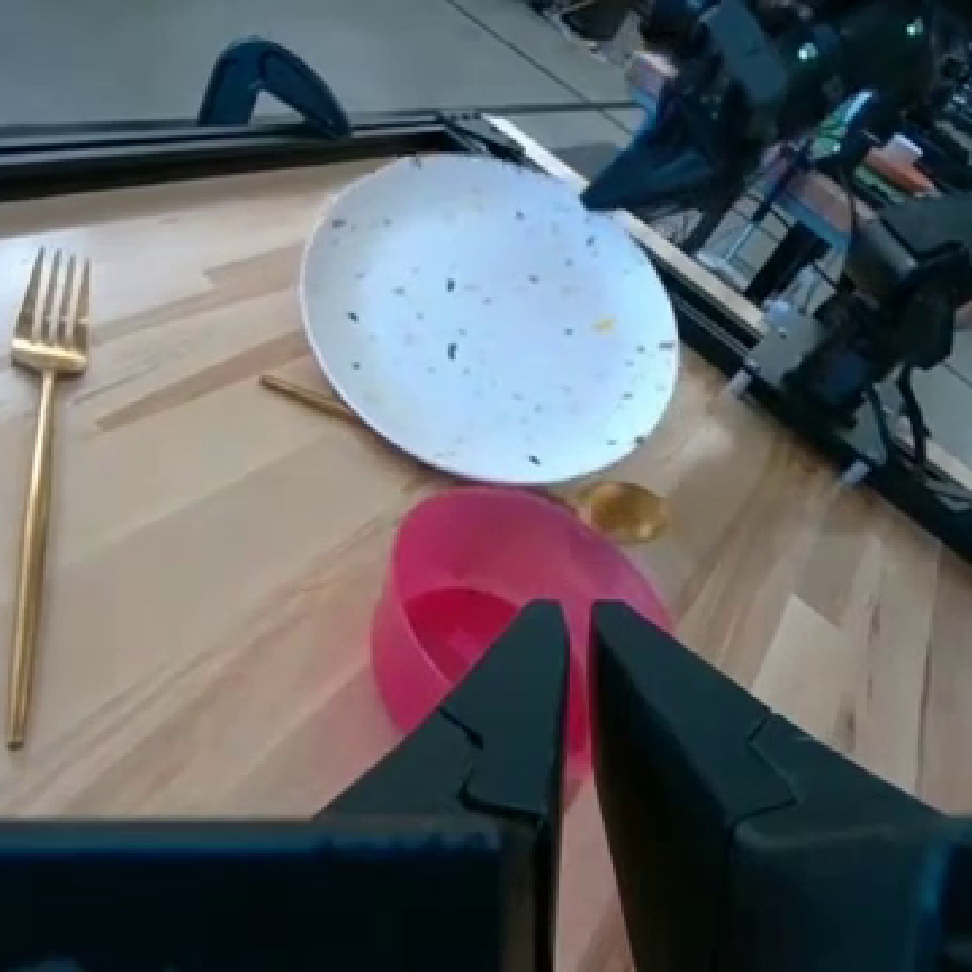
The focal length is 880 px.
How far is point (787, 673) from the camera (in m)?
0.443
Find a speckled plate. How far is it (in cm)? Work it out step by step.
Location: (554, 355)
Opposite edges: (303, 259), (674, 383)
Size in pixels = √((674 − 303)² + (383 − 259)²) = 391 px
True size ≈ 20.8 cm
Distance = focal length × true size / size in pixels = 880 × 20.8 / 391 = 46.8 cm
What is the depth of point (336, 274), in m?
0.461
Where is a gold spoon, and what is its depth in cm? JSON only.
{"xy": [622, 511], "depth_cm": 46.0}
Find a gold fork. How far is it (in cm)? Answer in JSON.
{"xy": [52, 333], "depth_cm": 36.1}
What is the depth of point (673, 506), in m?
0.509
